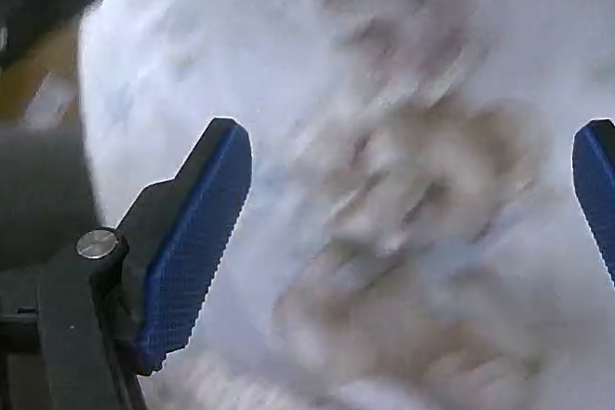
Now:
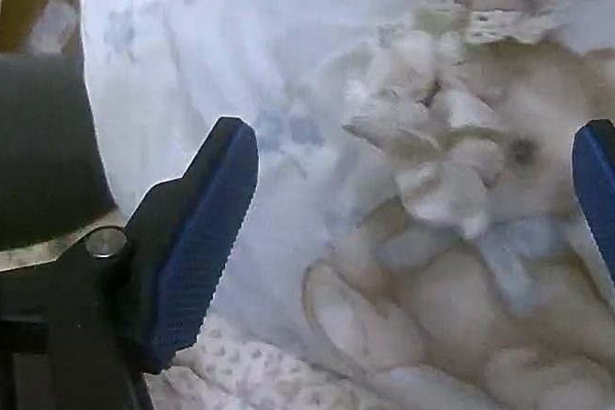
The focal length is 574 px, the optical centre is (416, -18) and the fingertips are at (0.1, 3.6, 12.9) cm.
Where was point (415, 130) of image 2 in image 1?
[344, 171]
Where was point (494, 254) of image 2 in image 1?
[421, 273]
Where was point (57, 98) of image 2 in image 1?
[65, 164]
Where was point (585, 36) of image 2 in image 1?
[475, 96]
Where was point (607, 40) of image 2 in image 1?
[492, 98]
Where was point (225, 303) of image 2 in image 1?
[214, 333]
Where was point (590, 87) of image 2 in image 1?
[485, 135]
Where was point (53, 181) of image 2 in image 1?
[60, 231]
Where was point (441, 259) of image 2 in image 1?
[380, 281]
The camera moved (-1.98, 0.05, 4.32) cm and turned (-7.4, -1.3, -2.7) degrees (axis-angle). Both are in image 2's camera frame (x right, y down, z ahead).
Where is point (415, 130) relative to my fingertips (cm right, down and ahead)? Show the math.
Match in image 1: (344, 171)
Lens distortion: small
With the camera's turn undone = (344, 171) rotated by (7.4, 1.3, 2.7) degrees = (353, 88)
Shift in x = 353 - 415 = -62 px
Pixels from centre = 353 - 416 = -63 px
Depth = (focal length × move right - pixels from centre × move ahead) / shift = (574 × (-1.98) - (-63) × 4.32) / (-62) = (-1136.52 - (-272.16)) / (-62) = -864.36 / (-62) = 13.9 cm
Right of the camera = (x - centre x) × depth / focal length = (415 - 416) × 13.9 / 574 = 0.0 cm
Down from the camera = (y - centre y) × depth / focal length = (130 - (-18)) × 13.9 / 574 = 3.6 cm
From the fingertips = (right, down, depth) - fingertips = (0.0, 3.6, 13.9) - (0.1, 3.6, 12.9) = (-0.1, 0.0, 1.0) cm
Would the fingertips close on that exact spot? maybe
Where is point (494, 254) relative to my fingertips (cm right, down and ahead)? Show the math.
Match in image 1: (421, 273)
Lens distortion: too large to triangulate
Depth ≈ 14.8 cm
Right of the camera ≈ 2.2 cm
Down from the camera ≈ 7.7 cm
From the fingertips = (right, down, depth) - fingertips = (2.2, 7.7, 14.8) - (0.1, 3.6, 12.9) = (2.1, 4.1, 1.9) cm
Would the fingertips close on that exact spot? no
